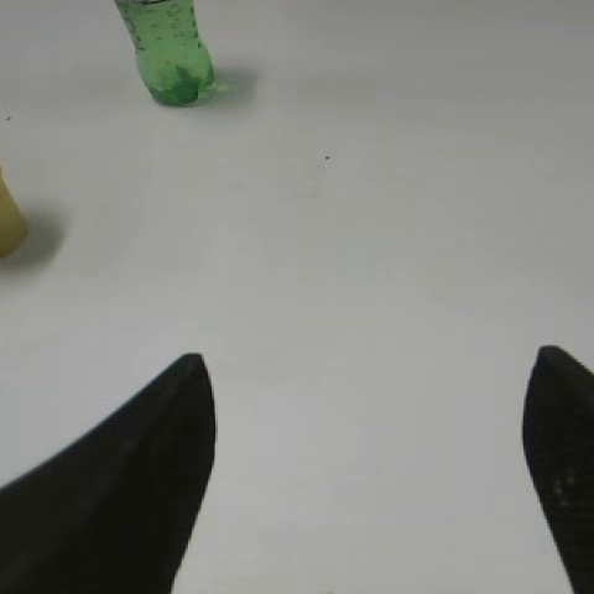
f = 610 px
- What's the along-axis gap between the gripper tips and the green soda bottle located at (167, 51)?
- Close to 0.407 meters.
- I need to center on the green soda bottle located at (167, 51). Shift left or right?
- The answer is left.
